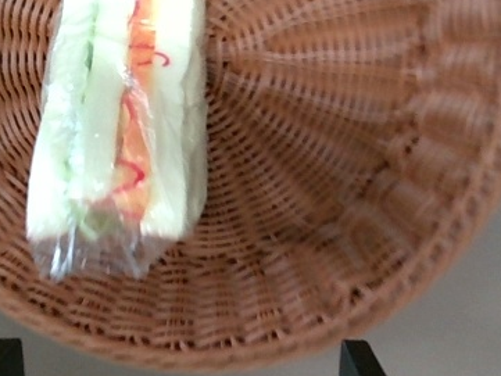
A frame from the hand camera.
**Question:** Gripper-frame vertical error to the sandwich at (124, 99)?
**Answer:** 7.5cm up.

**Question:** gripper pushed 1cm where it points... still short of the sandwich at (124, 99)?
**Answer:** Yes.

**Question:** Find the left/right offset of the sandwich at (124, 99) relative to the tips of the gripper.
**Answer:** 2.1cm left.

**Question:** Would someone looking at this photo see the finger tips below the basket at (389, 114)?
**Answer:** Yes.

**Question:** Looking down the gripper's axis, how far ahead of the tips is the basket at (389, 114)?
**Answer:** 10.8cm.

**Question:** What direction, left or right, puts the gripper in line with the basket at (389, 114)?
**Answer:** Right.

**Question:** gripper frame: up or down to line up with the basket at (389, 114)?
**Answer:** Up.

